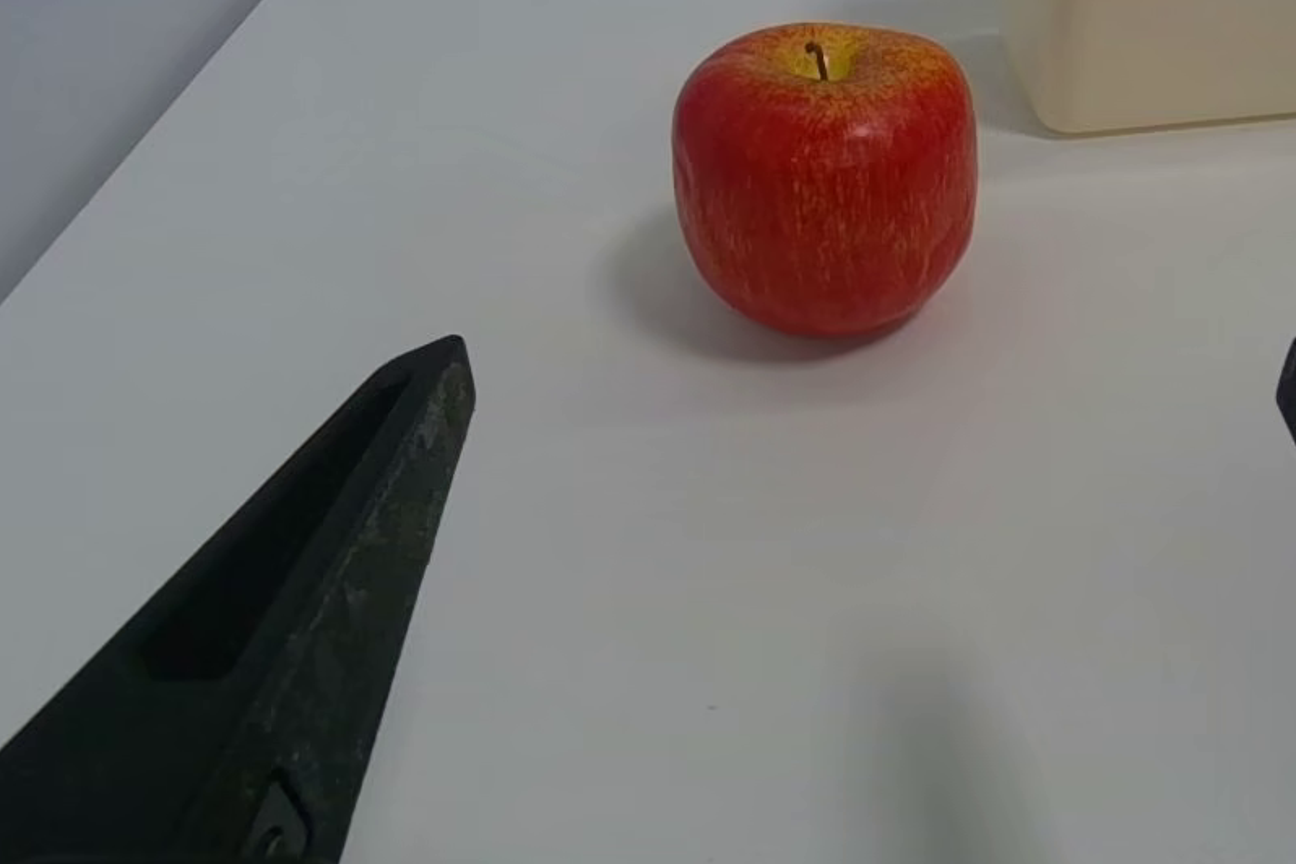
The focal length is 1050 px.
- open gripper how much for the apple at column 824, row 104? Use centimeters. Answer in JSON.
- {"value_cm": 7.1}
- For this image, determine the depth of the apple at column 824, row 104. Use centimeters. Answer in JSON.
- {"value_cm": 23.0}
